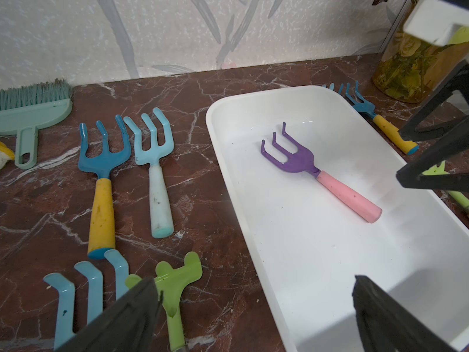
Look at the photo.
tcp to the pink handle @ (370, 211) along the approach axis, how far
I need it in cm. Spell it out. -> Seventeen centimetres.
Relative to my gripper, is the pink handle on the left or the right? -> Right.
